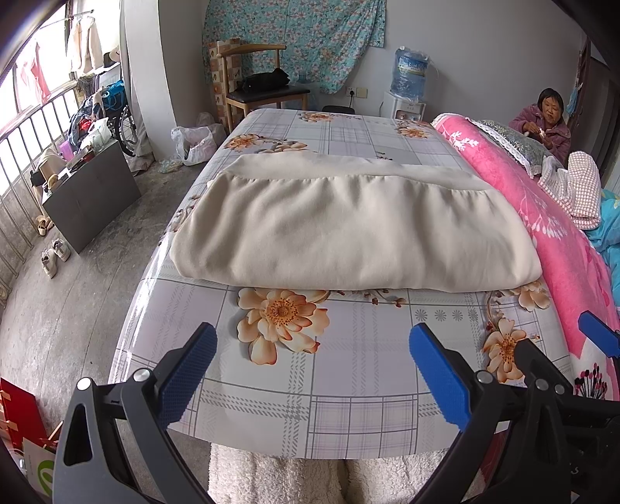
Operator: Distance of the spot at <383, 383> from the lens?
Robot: It's roughly 19.2cm from the lens.
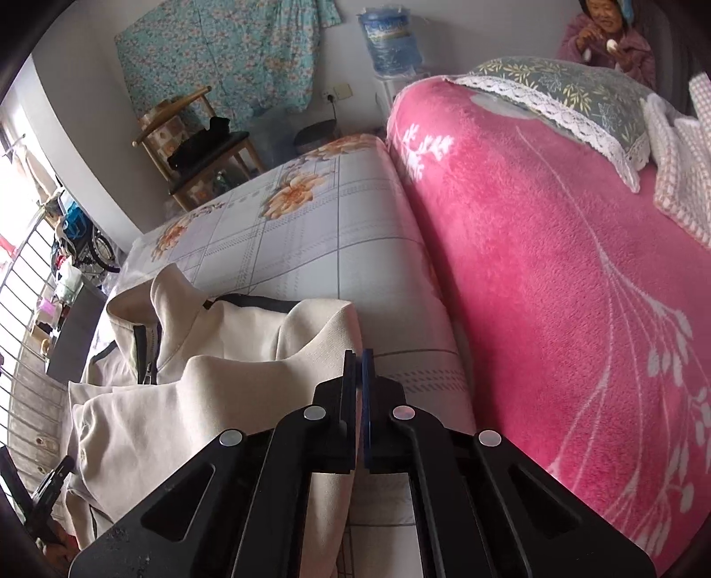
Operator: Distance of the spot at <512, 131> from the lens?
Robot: It's roughly 21.3cm from the lens.
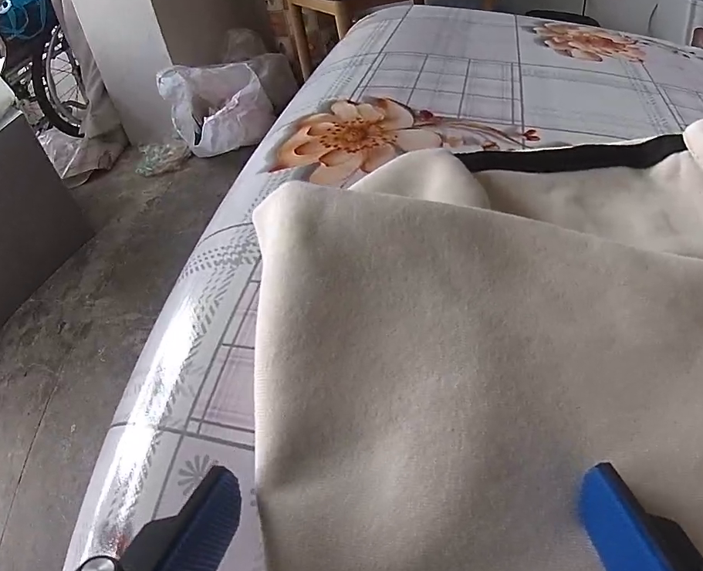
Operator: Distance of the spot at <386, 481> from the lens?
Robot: It's roughly 10.7cm from the lens.
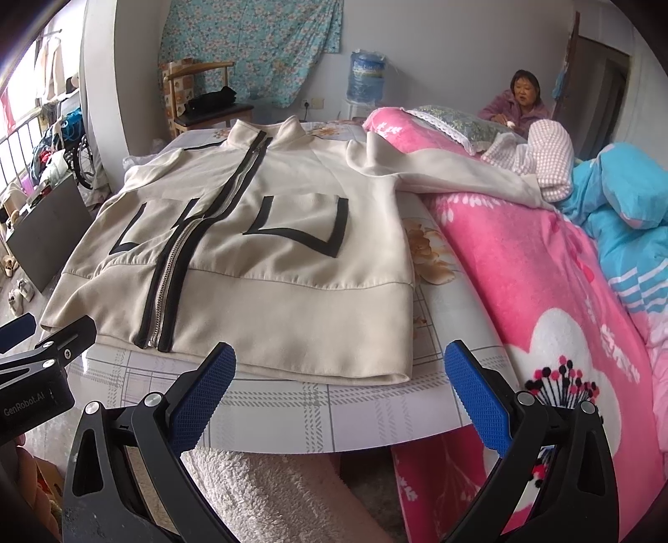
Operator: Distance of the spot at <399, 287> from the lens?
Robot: It's roughly 22.5cm from the lens.
